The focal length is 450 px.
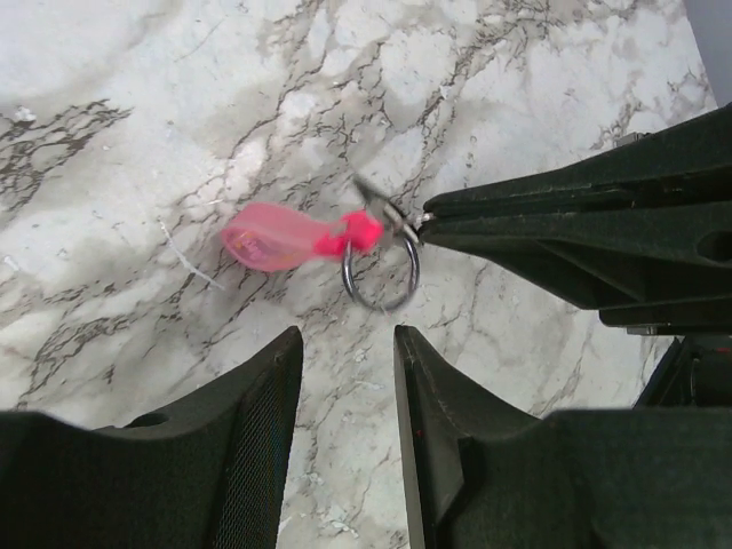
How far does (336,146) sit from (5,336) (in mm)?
172

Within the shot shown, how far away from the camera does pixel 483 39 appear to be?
0.312 m

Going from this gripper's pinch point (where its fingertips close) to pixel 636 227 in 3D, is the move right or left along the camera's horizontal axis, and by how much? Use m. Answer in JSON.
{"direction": "right", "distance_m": 0.079}

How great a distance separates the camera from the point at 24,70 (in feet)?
0.578

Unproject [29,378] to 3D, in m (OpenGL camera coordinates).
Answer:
(-0.133, -0.038, -0.172)

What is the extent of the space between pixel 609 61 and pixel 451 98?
0.202 m

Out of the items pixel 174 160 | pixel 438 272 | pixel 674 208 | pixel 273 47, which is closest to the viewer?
pixel 674 208

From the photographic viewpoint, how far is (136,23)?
0.198 meters

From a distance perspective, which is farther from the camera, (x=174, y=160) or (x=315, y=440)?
(x=315, y=440)

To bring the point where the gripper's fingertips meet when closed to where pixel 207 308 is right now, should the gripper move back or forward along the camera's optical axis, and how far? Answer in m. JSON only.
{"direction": "forward", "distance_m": 0.059}

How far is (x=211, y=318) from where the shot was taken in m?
0.209

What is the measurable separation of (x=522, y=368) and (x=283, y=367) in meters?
0.248

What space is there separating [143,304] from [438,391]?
0.155 meters

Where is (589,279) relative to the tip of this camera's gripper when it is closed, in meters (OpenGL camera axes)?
(0.088, 0.019, -0.015)

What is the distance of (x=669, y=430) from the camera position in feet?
0.107

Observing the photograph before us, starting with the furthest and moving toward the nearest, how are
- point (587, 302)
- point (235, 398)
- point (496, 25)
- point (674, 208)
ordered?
1. point (496, 25)
2. point (587, 302)
3. point (674, 208)
4. point (235, 398)

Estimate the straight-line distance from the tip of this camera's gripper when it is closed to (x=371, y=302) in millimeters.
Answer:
105

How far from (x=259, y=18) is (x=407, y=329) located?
0.615 feet

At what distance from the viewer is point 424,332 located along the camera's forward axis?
27.3cm

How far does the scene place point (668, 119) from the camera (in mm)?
443

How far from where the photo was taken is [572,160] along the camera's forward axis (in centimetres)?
35.8

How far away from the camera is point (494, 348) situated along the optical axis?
0.995 ft

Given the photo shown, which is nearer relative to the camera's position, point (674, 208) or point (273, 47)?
point (674, 208)

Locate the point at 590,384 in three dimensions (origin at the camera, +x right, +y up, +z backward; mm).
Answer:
(177, -84, -357)

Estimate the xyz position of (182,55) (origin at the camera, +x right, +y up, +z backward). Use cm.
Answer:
(-8.8, 10.5, -20.7)

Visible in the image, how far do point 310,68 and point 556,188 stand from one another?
16.6 centimetres
